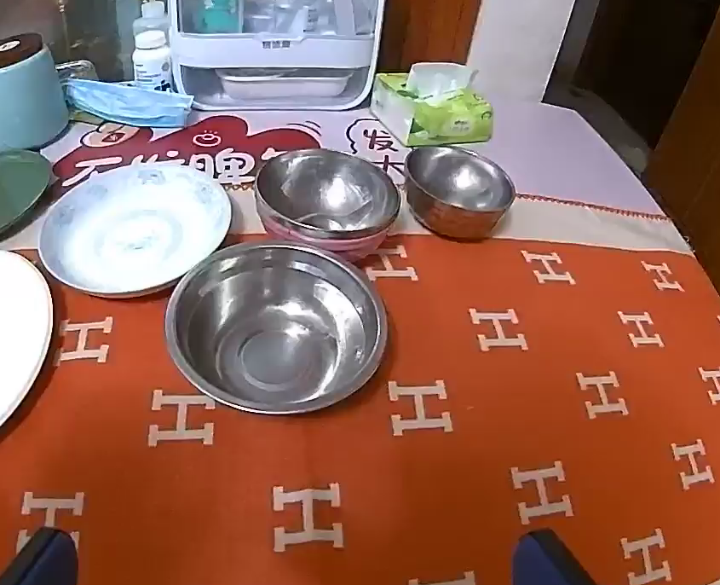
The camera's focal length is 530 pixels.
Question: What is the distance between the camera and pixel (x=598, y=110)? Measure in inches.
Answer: about 112.3in

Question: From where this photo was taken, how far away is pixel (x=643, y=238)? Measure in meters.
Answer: about 0.600m

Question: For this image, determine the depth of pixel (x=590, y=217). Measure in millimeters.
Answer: about 603mm

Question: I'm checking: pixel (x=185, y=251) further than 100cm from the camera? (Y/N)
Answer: N

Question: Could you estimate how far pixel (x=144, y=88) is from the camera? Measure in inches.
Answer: about 23.9in

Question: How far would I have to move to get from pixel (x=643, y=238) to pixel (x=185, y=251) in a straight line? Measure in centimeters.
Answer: about 54.3cm

